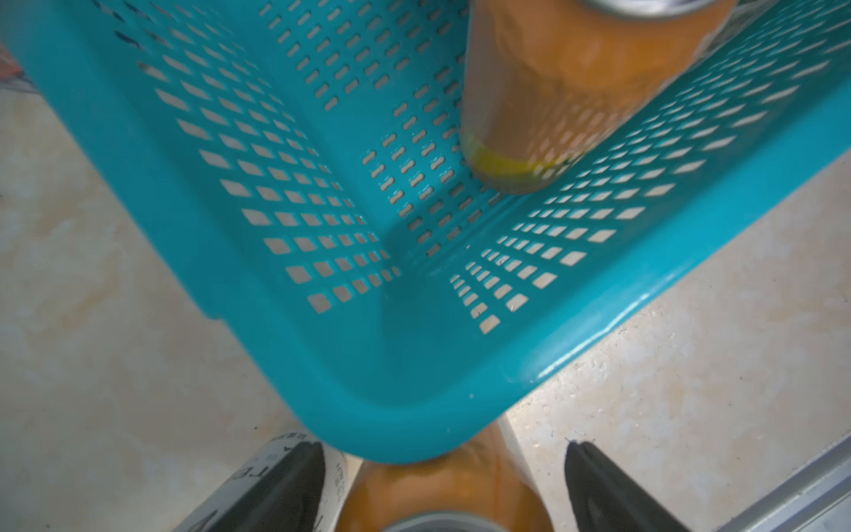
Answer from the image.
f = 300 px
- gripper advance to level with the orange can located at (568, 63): 0.8 in
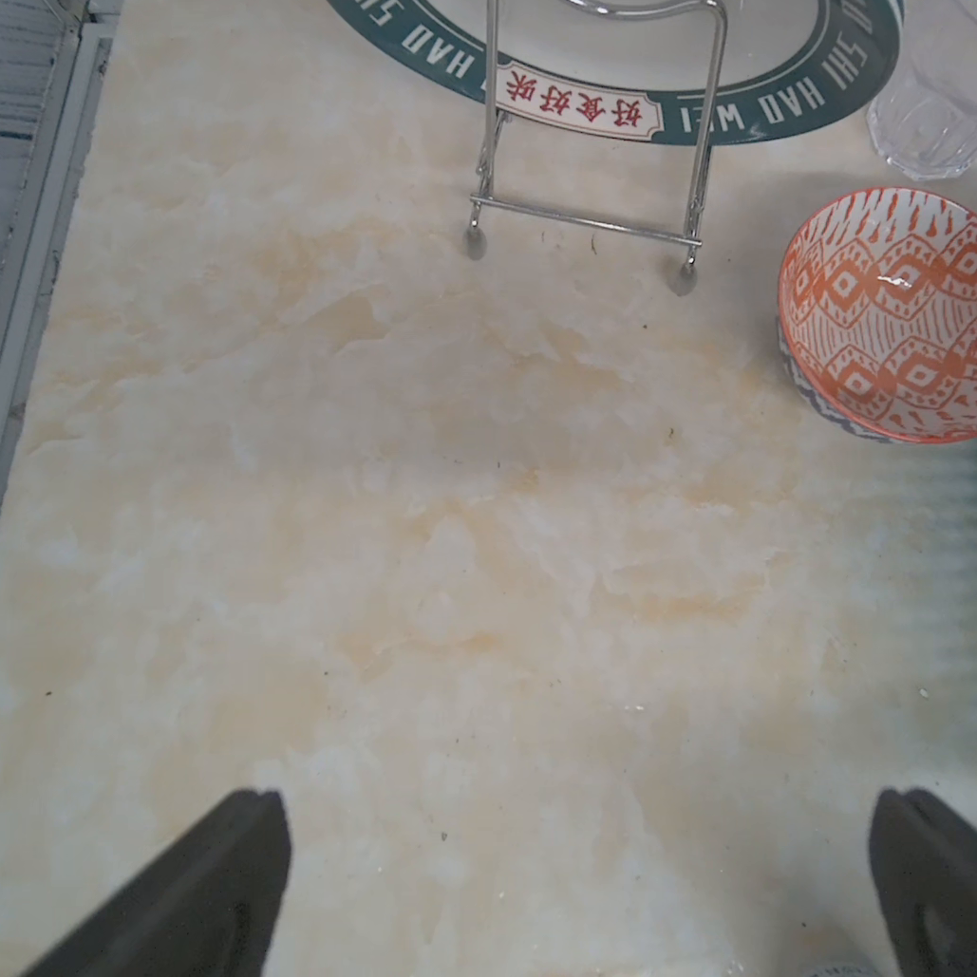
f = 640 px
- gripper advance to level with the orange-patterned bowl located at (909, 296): 10.0 in
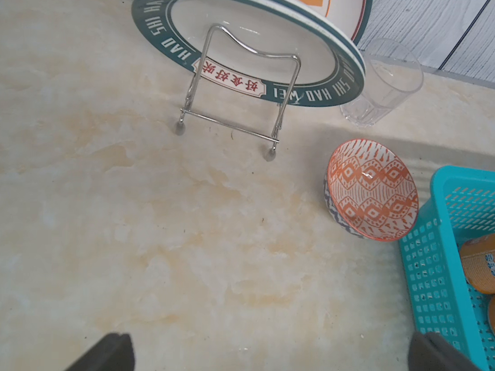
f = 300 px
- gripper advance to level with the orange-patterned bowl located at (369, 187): 10.5 in
